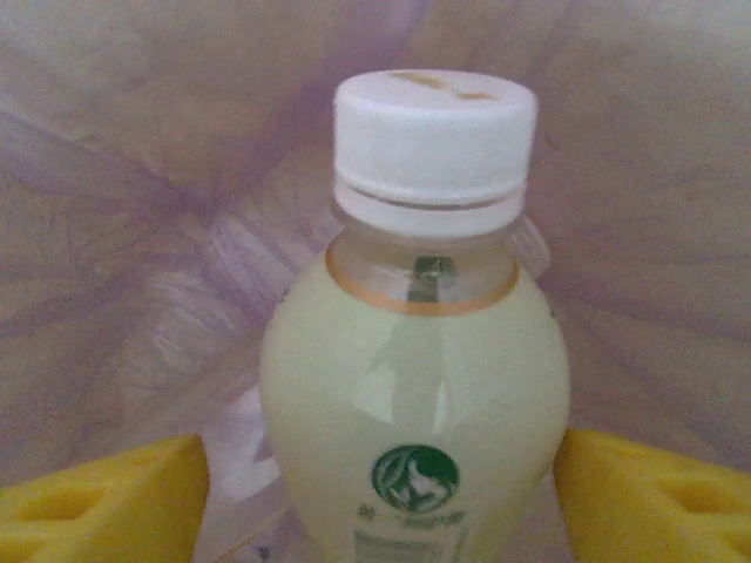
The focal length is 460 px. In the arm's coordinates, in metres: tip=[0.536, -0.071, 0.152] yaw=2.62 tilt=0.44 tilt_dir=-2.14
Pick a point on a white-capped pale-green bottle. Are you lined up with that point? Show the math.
White-capped pale-green bottle: at (417, 387)
Spot straight below the gripper: (382, 455)
Gap right in the image ≈ 0.005 m
Gap up in the image ≈ 0.019 m
Image right, in the arm's axes = (cos(yaw), sin(yaw)) = (cos(2.62), sin(2.62)) = (-0.867, 0.498)
Image up, in the arm's axes = (-sin(yaw), cos(yaw)) = (-0.498, -0.867)
Move = gap right * image right + gap up * image up = 0.005 * (-0.867, 0.498) + 0.019 * (-0.498, -0.867) = (-0.014, -0.014) m
New position = tip + move = (0.536, -0.071) + (-0.014, -0.014) = (0.522, -0.085) m
Distance to move = sqrt((-0.014)^2 + (-0.014)^2) = 0.01980 m
Lined up (within 0.02 m)? 0.01980 < 0.02, so yes
